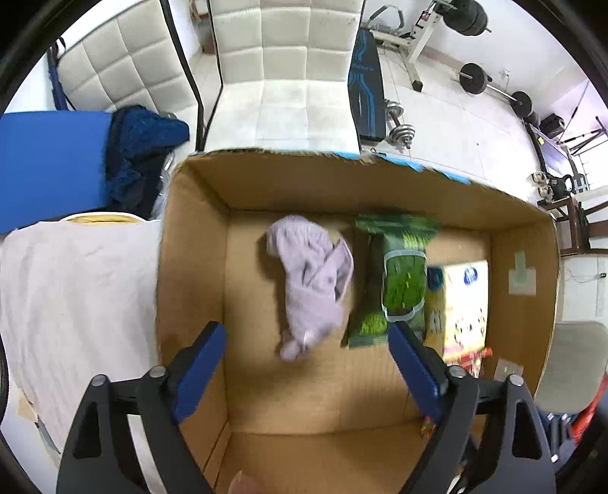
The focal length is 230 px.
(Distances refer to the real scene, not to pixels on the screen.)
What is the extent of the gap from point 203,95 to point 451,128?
1.360m

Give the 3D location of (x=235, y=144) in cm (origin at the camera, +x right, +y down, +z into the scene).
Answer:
(-18.5, -29.4, 53.4)

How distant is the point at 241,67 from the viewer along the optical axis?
1.621 ft

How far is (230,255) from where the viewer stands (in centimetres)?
20.8

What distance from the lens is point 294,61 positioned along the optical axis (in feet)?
1.629

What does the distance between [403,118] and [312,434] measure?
1.385 meters

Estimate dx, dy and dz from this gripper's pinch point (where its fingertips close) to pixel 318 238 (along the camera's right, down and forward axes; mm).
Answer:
(9, -49, 41)

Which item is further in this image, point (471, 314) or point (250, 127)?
point (250, 127)

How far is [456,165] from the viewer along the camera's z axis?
1.042 m

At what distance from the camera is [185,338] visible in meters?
0.126

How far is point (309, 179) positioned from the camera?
0.455 feet

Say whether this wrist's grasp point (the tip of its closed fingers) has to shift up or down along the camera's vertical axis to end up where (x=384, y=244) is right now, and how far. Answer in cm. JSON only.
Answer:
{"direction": "up", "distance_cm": 4.5}

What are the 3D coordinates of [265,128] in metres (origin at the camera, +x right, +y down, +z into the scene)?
(-0.110, -0.344, 0.544)

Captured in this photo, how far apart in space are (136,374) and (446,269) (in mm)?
343

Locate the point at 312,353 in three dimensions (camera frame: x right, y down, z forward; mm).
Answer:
(6, 92, 209)

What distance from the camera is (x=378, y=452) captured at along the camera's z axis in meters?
0.162

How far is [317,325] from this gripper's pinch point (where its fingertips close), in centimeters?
4.5

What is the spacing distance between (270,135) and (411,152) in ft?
2.701

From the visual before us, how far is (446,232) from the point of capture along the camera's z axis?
0.743 feet

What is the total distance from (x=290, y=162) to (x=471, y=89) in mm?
2010

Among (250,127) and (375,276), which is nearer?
(375,276)

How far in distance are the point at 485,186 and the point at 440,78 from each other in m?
1.854

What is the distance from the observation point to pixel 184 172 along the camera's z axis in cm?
11.3

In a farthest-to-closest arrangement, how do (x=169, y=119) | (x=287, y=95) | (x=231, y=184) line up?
(x=287, y=95)
(x=169, y=119)
(x=231, y=184)

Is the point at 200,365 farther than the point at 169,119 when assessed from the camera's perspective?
No

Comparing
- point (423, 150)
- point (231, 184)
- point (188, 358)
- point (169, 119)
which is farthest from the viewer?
point (423, 150)

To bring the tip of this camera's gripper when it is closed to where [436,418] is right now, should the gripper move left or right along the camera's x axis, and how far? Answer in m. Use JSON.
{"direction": "right", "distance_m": 0.043}
